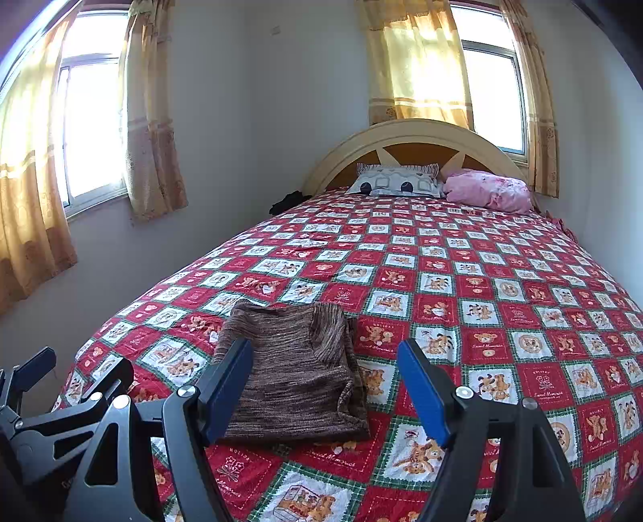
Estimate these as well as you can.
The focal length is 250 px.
Which is farther away in this picture, the spot at (244, 111) or the spot at (204, 291)?
=> the spot at (244, 111)
What's the spatial distance between the spot at (279, 250) and the spot at (341, 337)? A rough figure will do.
=> 47 cm
Where along the depth axis is the spot at (238, 214), counting from the camera? A rough figure will do.
=> 193 cm
If you stretched a string from the spot at (123, 368) straight to the spot at (204, 291), how long would it be? A rough figure will do.
=> 50 cm
